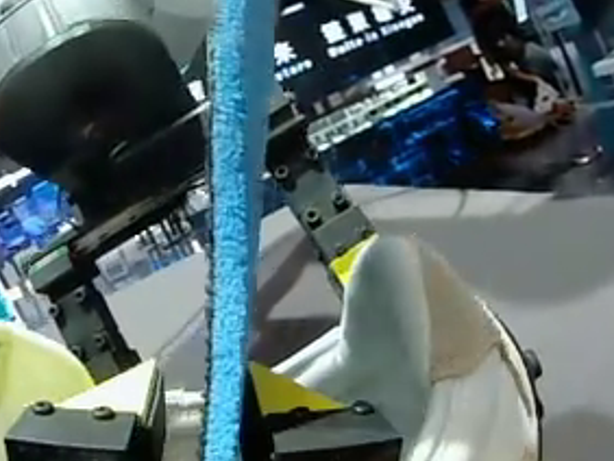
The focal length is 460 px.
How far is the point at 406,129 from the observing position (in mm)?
2648

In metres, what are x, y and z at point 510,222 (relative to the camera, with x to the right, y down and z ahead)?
(0.182, -0.004, 0.382)

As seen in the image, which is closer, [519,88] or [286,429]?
[286,429]

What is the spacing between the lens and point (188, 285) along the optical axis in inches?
26.94

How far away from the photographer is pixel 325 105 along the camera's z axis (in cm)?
241.2

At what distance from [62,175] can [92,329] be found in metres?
0.063

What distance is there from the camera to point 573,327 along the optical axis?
0.220 m

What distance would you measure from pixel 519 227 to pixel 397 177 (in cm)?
234.8

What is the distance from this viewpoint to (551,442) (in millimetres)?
160

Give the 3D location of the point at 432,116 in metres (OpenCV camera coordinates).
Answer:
(0.788, -0.683, 2.713)

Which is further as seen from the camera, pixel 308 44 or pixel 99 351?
pixel 308 44

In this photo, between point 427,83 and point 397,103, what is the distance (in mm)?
277

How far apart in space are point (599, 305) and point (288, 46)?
2.291 metres

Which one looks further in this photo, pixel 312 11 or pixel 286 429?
pixel 312 11

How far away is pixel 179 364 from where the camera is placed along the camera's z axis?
1.349 ft

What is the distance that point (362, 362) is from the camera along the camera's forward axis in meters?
0.125

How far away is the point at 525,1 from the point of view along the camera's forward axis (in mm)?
2197

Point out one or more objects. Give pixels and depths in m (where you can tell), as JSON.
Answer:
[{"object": "shoe", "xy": [436, 375]}, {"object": "insole", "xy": [240, 114], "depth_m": 0.065}]
